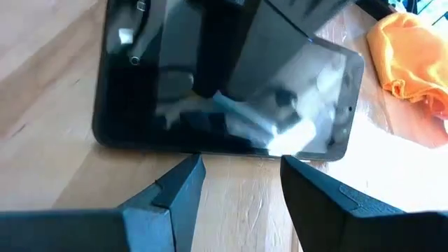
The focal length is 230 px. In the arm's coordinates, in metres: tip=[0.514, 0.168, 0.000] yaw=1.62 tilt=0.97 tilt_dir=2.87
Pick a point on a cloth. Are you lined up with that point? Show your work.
Cloth: at (414, 63)
Going straight down, the gripper lands at: (233, 174)
Error right in the picture ≈ 0.239 m
Error up in the picture ≈ 0.168 m
Picture right, in the arm's axes = (cos(yaw), sin(yaw)) = (cos(1.62), sin(1.62)) = (-0.049, 0.999)
Picture up, in the arm's axes = (-sin(yaw), cos(yaw)) = (-0.999, -0.049)
Move = error right · picture right + error up · picture up = 0.239 · (-0.049, 0.999) + 0.168 · (-0.999, -0.049) = (-0.180, 0.231) m
New position = tip + move = (0.514, 0.168) + (-0.180, 0.231) = (0.334, 0.399) m
Distance to move = √((-0.180)² + 0.231²) = 0.293 m
Lined up (within 0.02 m)? 0.293 ≥ 0.02, so no
